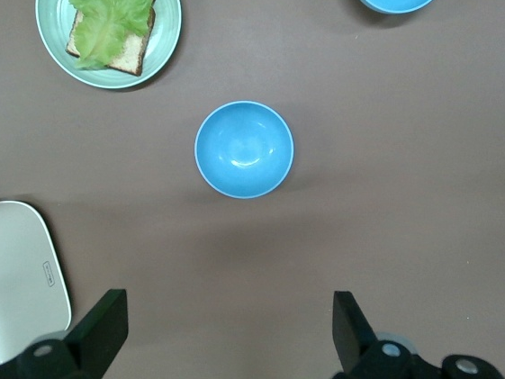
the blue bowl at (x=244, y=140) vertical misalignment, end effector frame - up: 3 inches
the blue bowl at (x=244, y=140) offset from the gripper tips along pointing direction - 14 inches
